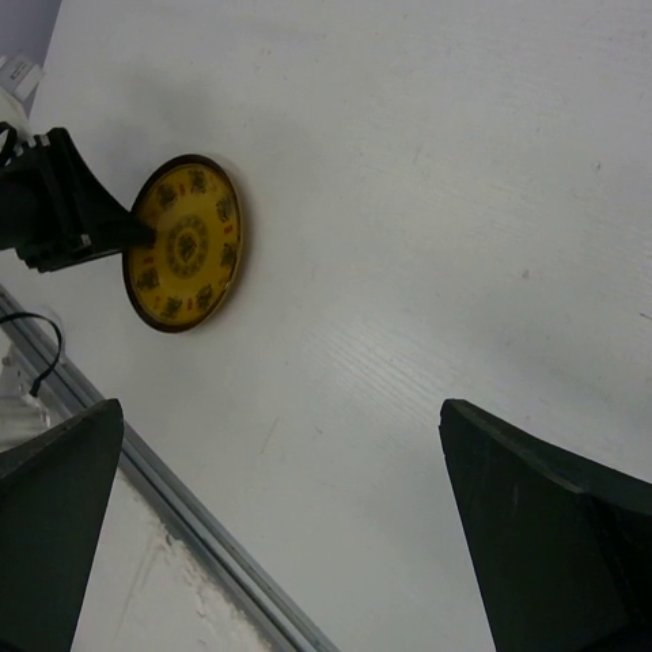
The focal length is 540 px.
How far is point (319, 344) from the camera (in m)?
0.37
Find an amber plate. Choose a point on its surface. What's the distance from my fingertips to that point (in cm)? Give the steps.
Where the fingertips would meet: pixel (277, 413), depth ≈ 14.9 cm
Amber plate: pixel (184, 246), depth ≈ 46.1 cm
Forward = object depth - fingertip depth = 46.1 - 14.9 = 31.2 cm
Right of the fingertips ≈ -8.5 cm
Down from the fingertips ≈ -9.5 cm
Distance = √(forward² + right² + down²) = √(31.2² + (-8.5)² + (-9.5)²) = 33.7 cm
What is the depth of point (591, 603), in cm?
7.7
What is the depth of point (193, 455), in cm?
44.1
